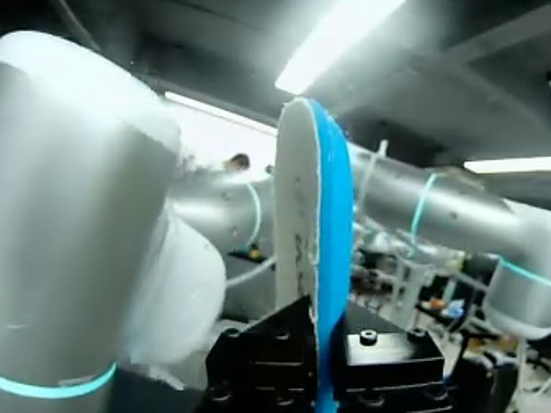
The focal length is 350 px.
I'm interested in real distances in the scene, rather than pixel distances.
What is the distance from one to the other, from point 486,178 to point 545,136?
1586 mm

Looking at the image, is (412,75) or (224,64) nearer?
(412,75)

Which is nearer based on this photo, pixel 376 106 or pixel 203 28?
pixel 203 28

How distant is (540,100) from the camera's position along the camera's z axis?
8.189 ft

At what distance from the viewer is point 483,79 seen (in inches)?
94.44

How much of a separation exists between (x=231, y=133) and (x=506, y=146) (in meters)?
3.69

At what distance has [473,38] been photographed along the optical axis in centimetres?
190.4

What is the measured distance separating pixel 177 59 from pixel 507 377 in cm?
490.6

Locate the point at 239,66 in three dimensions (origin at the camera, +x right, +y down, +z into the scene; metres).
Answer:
(-0.487, -1.748, 4.093)

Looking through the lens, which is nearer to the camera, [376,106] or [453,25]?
[453,25]

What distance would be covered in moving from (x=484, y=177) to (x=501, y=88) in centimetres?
234.5

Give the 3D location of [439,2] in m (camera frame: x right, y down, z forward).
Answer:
(1.150, -1.478, 1.982)

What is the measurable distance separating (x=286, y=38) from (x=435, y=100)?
1695 mm

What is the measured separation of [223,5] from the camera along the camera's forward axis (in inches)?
115.46

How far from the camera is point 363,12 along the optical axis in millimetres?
1690

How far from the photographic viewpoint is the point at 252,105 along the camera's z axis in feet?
14.68

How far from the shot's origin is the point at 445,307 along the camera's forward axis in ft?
7.01

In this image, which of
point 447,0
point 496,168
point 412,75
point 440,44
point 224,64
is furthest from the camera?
point 224,64

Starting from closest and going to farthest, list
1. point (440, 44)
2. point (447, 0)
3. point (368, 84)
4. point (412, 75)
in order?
point (447, 0), point (440, 44), point (412, 75), point (368, 84)

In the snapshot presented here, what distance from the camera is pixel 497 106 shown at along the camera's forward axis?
2.84 meters

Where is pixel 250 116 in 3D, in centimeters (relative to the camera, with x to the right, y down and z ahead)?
(-34.3, -119.3, 452.9)

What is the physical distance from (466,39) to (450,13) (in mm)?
270

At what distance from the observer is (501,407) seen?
1382mm
